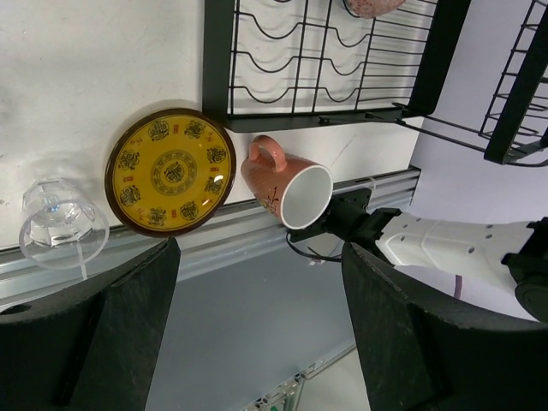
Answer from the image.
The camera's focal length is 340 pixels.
Q1. is the point at (396, 253) behind the yellow plate at (169, 171) depth-wise
(Y/N)
A1. Y

Q2. Estimate how far the point at (513, 212) lies from the yellow plate at (169, 171) in the physical scene.
A2. Around 640 mm

Q3. Which is closest to the camera between the point at (513, 212) and the point at (182, 45)?
A3. The point at (182, 45)

Q4. How far is the point at (241, 275) from where the picture was taken?
A4. Around 531 mm

